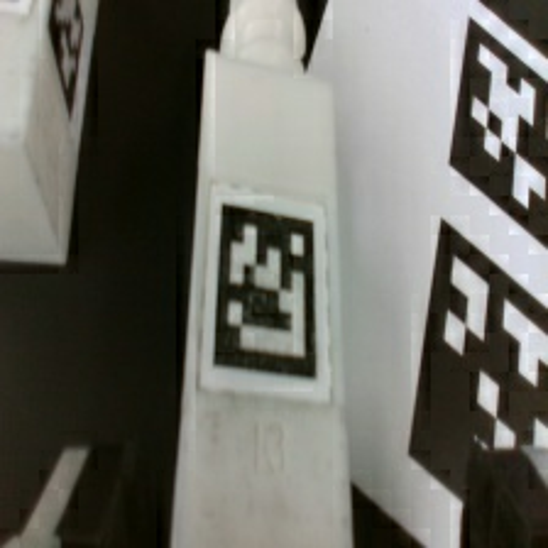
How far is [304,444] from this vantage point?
0.232ft

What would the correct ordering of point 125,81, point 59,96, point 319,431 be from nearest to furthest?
point 319,431 < point 59,96 < point 125,81

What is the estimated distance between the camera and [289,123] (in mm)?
90

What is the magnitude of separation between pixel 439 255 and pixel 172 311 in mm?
84

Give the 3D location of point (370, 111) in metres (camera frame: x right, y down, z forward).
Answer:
(0.033, -0.031, 0.136)

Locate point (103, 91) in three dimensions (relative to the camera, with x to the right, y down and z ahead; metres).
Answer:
(-0.053, -0.030, 0.117)

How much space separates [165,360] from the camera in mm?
100

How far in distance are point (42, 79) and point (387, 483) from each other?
3.93 inches

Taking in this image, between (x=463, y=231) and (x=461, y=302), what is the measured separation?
0.62 inches

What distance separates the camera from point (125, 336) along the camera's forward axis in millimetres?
100

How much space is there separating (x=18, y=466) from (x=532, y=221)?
0.530 ft

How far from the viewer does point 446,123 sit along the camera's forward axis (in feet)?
0.466

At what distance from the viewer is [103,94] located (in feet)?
0.385

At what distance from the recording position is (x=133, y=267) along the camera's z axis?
105mm

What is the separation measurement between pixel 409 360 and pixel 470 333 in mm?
22

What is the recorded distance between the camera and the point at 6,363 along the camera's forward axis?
0.093 meters

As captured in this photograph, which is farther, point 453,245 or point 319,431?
point 453,245

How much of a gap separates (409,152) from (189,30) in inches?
3.11

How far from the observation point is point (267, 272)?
0.078 metres

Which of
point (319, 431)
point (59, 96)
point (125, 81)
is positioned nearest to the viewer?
point (319, 431)

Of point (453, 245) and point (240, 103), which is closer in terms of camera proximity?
point (240, 103)

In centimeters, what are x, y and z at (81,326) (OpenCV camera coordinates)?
(-5.0, 0.8, 9.9)

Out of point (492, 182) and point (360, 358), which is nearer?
point (360, 358)
